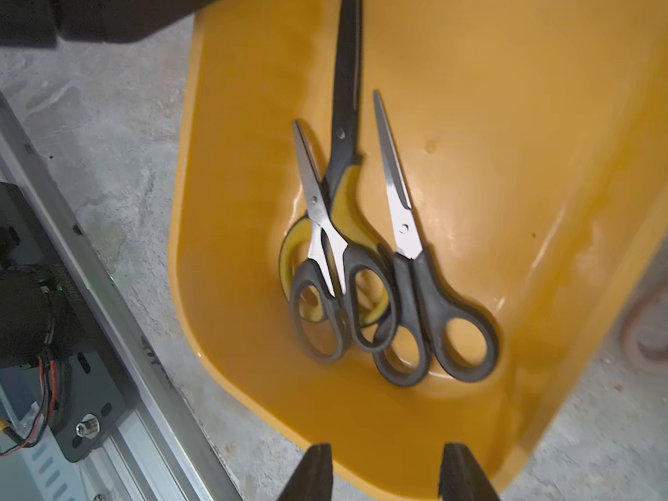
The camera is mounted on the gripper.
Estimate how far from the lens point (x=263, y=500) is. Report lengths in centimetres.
About 24.1cm.
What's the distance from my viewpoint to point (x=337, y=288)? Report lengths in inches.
About 7.8in.
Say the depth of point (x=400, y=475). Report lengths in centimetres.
About 14.7cm.
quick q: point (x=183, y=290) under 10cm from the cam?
No.
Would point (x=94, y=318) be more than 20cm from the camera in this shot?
Yes.
